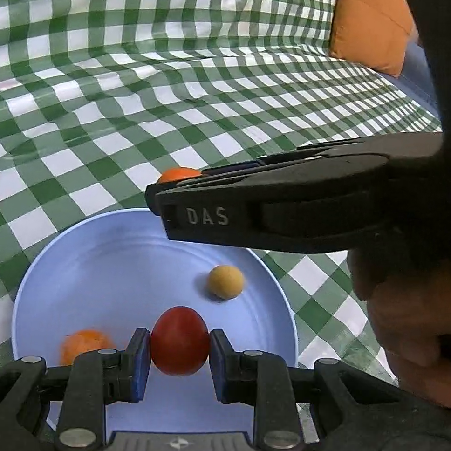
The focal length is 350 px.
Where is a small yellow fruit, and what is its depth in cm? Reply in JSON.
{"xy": [226, 281], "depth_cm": 25.8}
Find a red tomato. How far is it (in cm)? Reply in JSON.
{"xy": [180, 341], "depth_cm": 13.6}
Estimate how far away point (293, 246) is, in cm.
9.3
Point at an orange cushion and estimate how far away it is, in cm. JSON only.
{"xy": [368, 12], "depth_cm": 75.7}
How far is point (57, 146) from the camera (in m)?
0.323
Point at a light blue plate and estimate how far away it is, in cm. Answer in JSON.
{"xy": [107, 269], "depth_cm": 26.0}
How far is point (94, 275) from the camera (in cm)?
25.5
